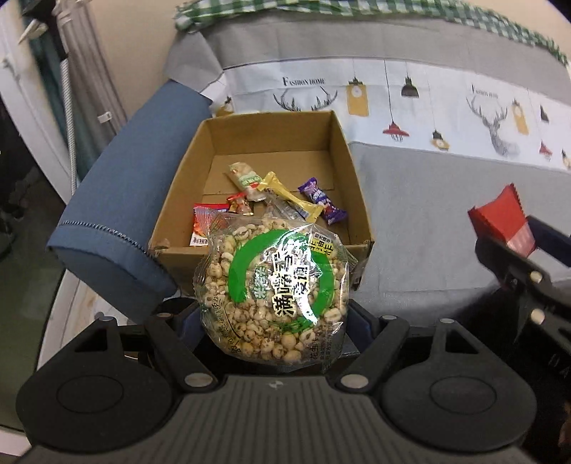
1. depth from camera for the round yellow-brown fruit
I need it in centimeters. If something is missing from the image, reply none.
none
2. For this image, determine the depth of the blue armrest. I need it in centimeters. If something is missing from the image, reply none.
33.6
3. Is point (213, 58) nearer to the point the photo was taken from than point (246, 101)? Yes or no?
yes
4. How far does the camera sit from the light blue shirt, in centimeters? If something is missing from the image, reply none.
none
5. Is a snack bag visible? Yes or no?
yes
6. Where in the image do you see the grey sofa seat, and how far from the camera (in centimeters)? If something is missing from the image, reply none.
(428, 221), 46.6 cm
